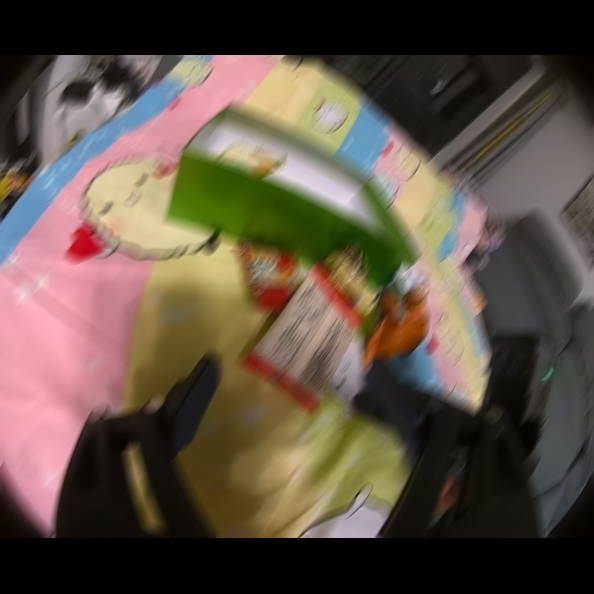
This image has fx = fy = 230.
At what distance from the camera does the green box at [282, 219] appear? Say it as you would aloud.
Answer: Eighteen centimetres.
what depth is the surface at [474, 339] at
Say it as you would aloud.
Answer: Fifty-one centimetres.
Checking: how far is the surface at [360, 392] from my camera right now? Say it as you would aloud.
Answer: Thirteen centimetres.
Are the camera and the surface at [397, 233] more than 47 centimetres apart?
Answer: No.
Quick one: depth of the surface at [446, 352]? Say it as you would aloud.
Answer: Thirty-three centimetres.
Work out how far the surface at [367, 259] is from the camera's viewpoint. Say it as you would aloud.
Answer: Twenty-four centimetres.
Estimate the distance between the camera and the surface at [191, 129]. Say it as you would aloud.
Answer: Twenty-five centimetres.
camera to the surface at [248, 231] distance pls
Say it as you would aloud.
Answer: Nineteen centimetres.
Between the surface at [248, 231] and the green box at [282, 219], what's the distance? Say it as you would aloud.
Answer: Three centimetres.
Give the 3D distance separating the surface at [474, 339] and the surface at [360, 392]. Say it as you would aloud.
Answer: Sixty-one centimetres.
